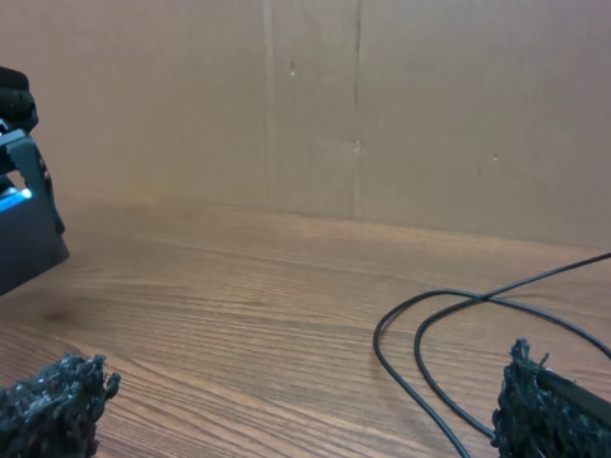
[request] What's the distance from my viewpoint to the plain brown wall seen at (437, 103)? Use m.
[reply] Approx. 0.556 m.
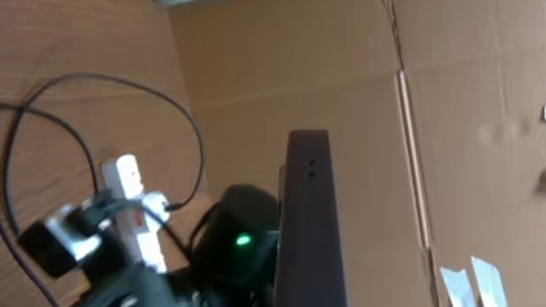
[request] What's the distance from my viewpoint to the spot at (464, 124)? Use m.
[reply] Approx. 0.986 m.
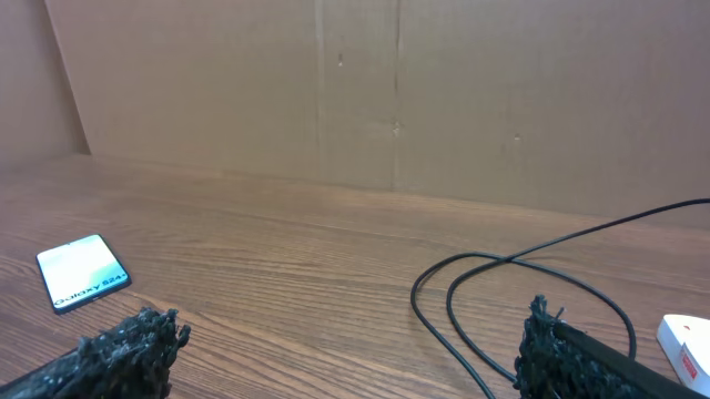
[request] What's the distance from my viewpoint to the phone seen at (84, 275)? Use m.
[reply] Approx. 0.432 m.
